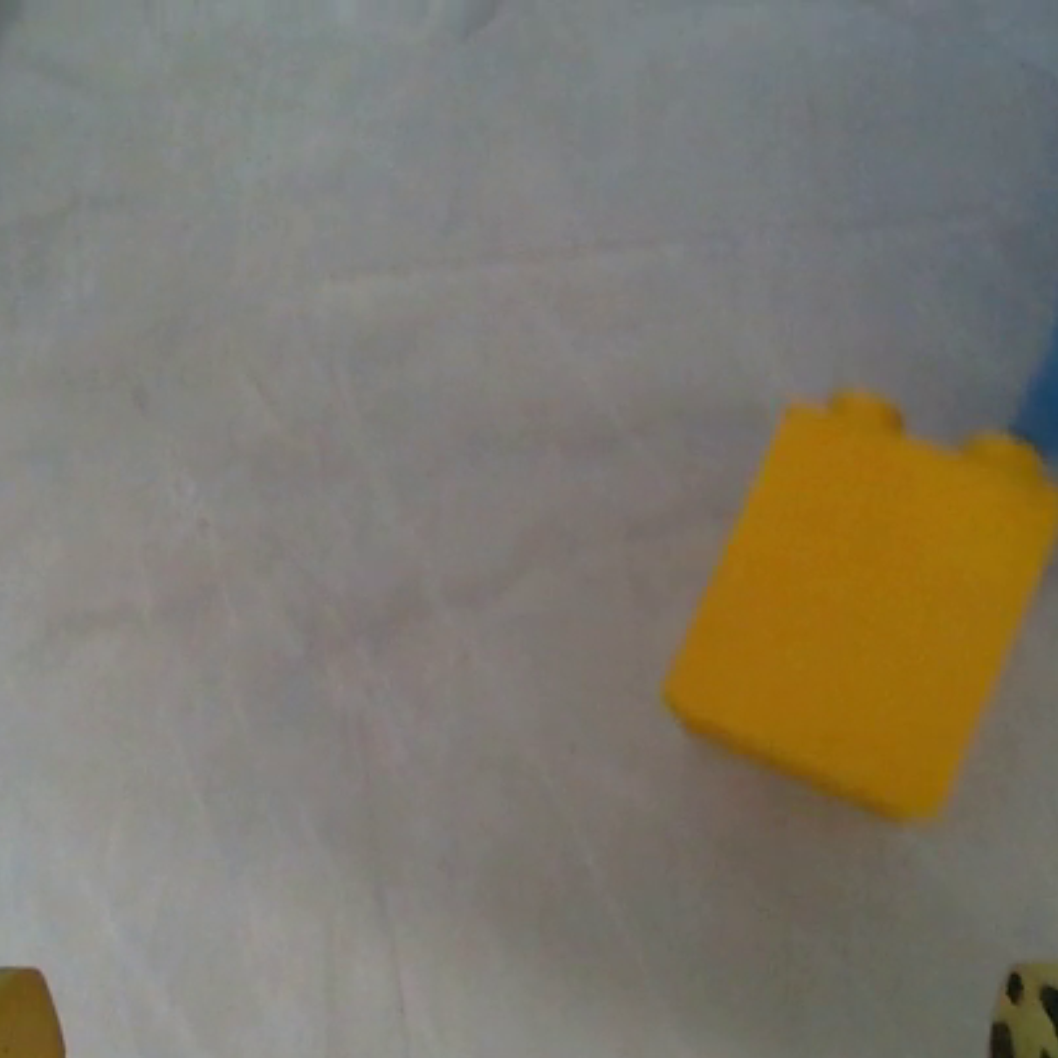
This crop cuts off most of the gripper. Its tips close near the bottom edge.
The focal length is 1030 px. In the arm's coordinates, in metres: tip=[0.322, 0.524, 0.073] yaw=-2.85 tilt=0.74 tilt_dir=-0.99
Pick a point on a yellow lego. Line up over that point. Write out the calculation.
Yellow lego: at (865, 608)
Spot straight below the gripper: (619, 972)
Offset right in the image ≈ 0.034 m
Offset up in the image ≈ 0.040 m
Image right, in the arm's axes = (cos(yaw), sin(yaw)) = (cos(-2.85), sin(-2.85)) = (-0.958, -0.287)
Image up, in the arm's axes = (-sin(yaw), cos(yaw)) = (0.287, -0.958)
Move = offset right × image right + offset up × image up = 0.034 × (-0.958, -0.287) + 0.040 × (0.287, -0.958) = (-0.021, -0.048) m
Goal = tip + move = (0.322, 0.524) + (-0.021, -0.048) = (0.301, 0.476) m
Distance to move = √((-0.021)² + (-0.048)²) = 0.052 m
Lined up before the move (within 0.02 m)? 0.052 ≥ 0.02, so no
